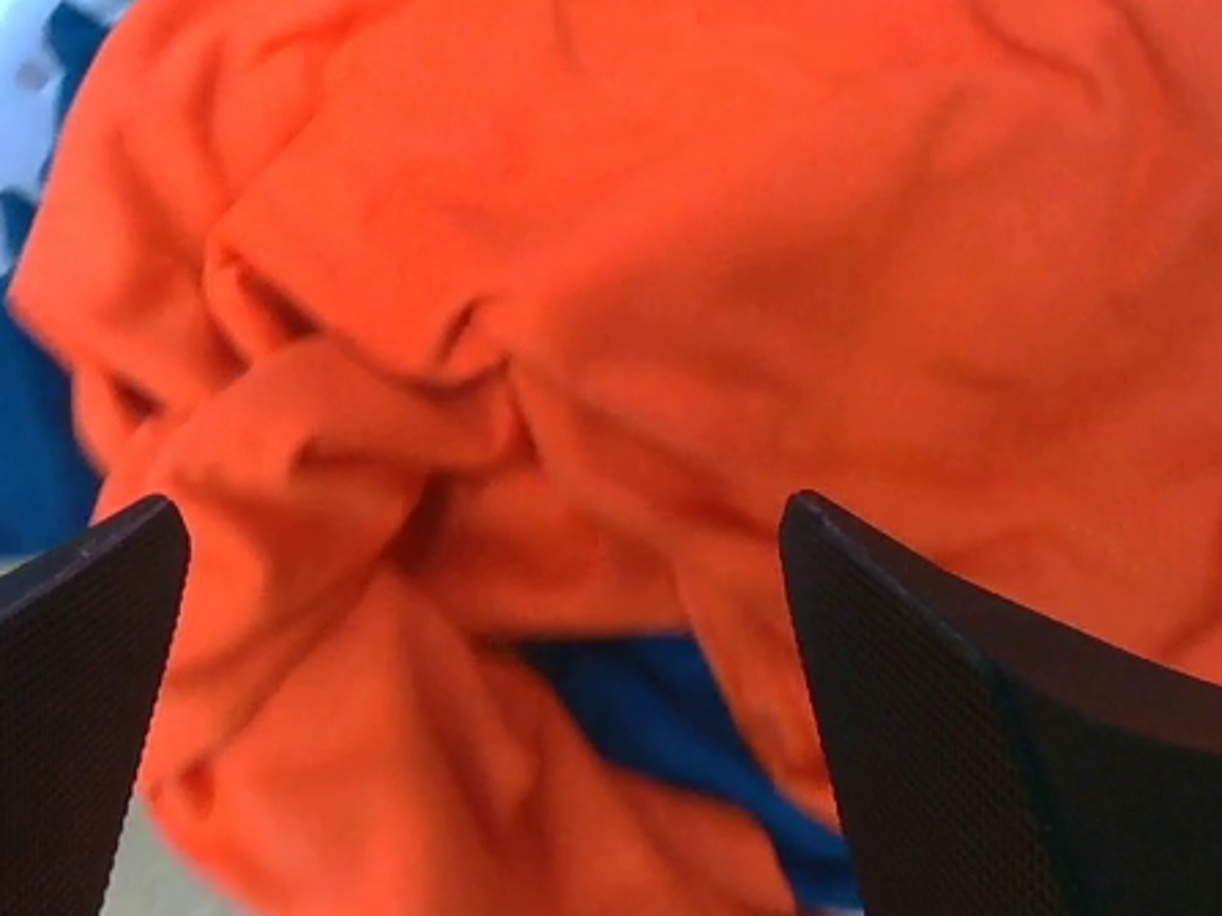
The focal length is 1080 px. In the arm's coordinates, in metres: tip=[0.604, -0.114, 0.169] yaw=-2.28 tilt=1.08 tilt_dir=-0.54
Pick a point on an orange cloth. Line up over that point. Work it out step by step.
Orange cloth: pixel (679, 121)
Spot straight below the gripper: (599, 538)
Error right in the picture ≈ 0.023 m
Error up in the picture ≈ 0.081 m
Picture right, in the arm's axes = (cos(yaw), sin(yaw)) = (cos(-2.28), sin(-2.28)) = (-0.651, -0.759)
Picture up, in the arm's axes = (-sin(yaw), cos(yaw)) = (0.759, -0.651)
Move = error right · picture right + error up · picture up = 0.023 · (-0.651, -0.759) + 0.081 · (0.759, -0.651) = (0.047, -0.070) m
Target = tip + move = (0.604, -0.114) + (0.047, -0.070) = (0.651, -0.184) m
Distance to move = √(0.047² + (-0.070)²) = 0.084 m
Lined up before moving (within 0.02 m)? 0.084 ≥ 0.02, so no
